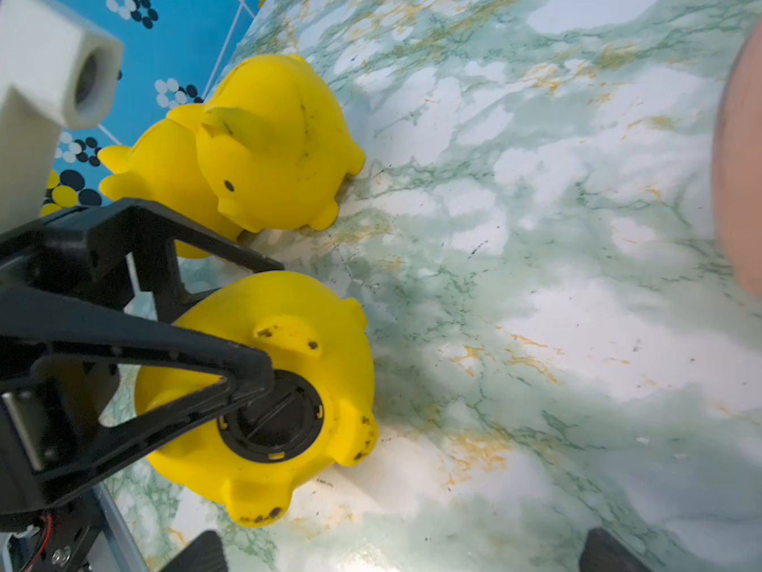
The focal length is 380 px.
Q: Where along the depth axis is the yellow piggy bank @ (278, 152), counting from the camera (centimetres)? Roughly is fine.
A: 25
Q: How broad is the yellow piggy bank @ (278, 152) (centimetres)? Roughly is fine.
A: 11
